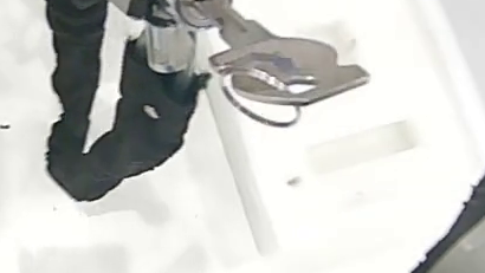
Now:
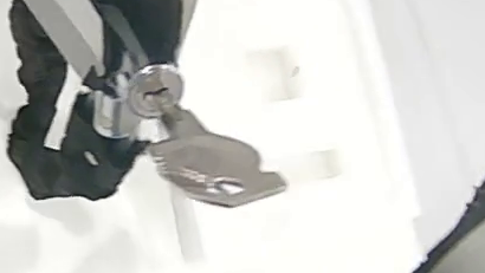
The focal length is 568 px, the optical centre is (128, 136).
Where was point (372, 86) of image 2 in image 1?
[437, 49]
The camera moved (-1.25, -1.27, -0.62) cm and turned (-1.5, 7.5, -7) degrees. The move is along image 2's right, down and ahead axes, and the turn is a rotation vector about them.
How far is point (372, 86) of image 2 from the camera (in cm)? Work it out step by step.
In image 1: (437, 49)
Lens distortion: too large to triangulate
Depth: about 49.9 cm
